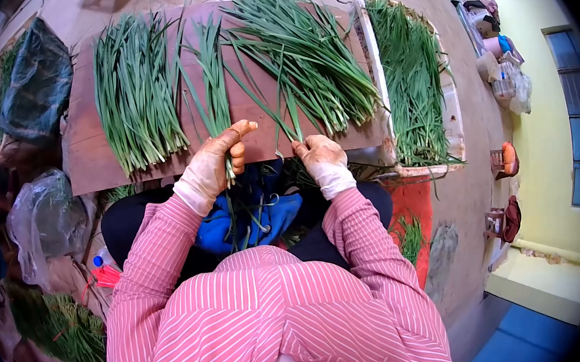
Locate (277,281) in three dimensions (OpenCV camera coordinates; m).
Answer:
(-0.014, 0.116, 0.227)

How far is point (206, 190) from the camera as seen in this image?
11.29 inches

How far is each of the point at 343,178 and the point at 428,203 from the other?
1.035 meters

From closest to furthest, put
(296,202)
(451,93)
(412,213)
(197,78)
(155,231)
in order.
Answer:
(155,231) < (197,78) < (296,202) < (451,93) < (412,213)

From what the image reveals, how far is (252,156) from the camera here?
16.66 inches

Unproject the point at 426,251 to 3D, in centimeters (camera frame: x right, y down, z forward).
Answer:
(83.9, 42.9, 106.6)

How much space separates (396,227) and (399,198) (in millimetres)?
150

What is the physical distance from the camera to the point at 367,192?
0.408 meters

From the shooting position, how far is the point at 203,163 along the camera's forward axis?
0.284 m

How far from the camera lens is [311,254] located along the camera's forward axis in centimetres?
43.2

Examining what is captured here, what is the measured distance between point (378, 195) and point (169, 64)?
0.512 meters

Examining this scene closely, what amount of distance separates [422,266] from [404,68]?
1089 mm

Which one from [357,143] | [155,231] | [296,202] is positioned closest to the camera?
[155,231]

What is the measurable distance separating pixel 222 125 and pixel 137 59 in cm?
25.0

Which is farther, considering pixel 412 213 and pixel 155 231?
pixel 412 213

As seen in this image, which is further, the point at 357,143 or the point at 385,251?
the point at 357,143

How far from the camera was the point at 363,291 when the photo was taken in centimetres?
24.6

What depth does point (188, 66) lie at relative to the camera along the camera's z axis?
36.0 centimetres

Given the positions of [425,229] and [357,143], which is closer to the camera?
[357,143]

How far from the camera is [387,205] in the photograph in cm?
41.0

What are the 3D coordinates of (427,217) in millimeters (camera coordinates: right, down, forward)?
(810, 210, 1057)

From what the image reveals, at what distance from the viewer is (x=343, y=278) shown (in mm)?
261

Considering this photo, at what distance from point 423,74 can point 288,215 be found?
28.94 inches
